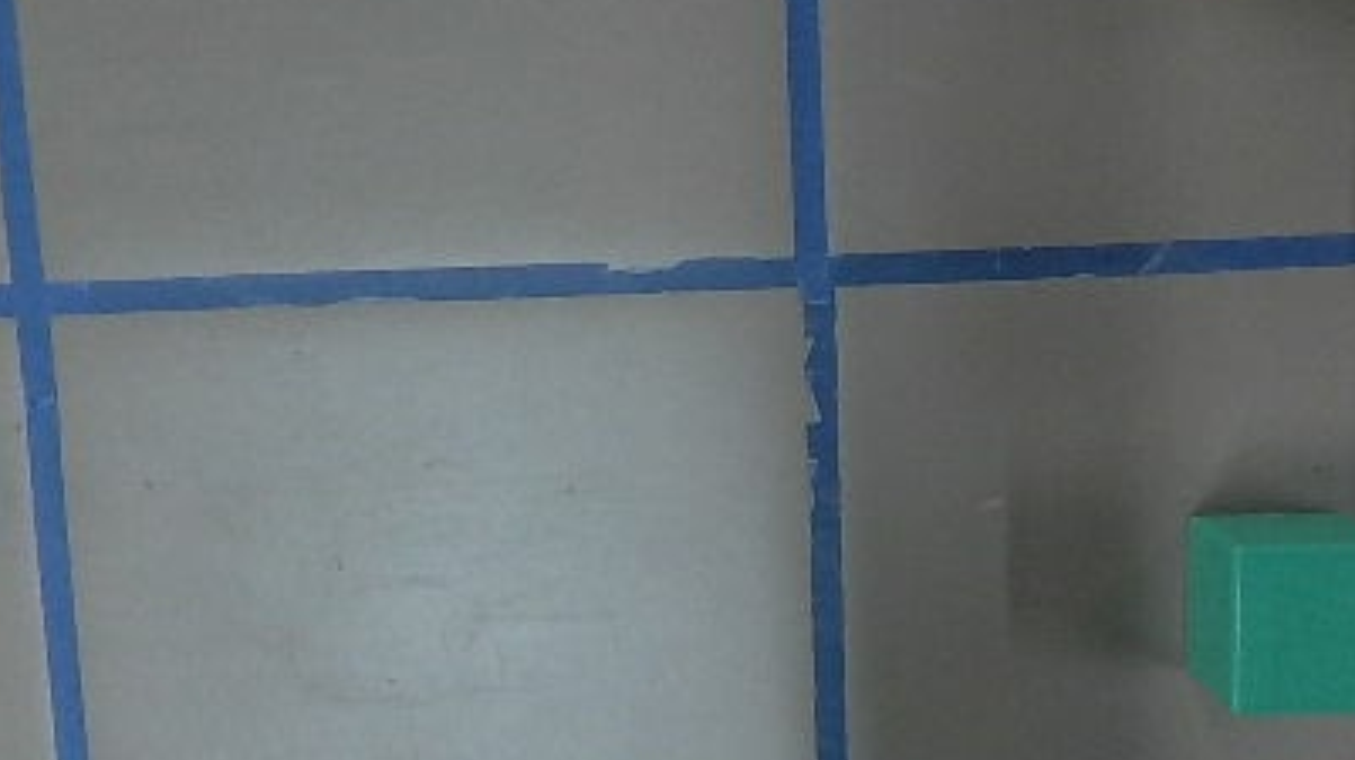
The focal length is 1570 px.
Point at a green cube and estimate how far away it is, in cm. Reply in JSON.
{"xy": [1295, 596], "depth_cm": 43.8}
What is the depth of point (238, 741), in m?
0.496
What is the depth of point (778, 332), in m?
0.478
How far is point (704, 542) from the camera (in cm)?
48.7
